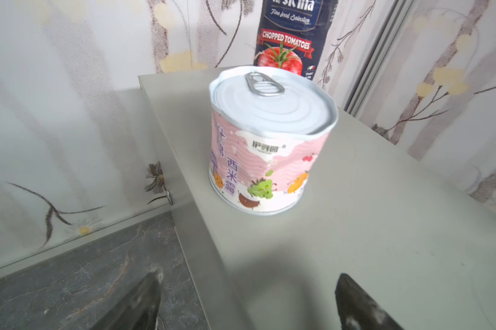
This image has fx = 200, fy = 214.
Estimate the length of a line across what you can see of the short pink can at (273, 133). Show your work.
Physical size ≈ 9.5 cm
Opposite edges: (273, 68), (273, 214)
Size in pixels = 214 − 68 = 146 px
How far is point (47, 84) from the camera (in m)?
0.293
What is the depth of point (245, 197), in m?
0.124
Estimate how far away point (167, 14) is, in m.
0.323
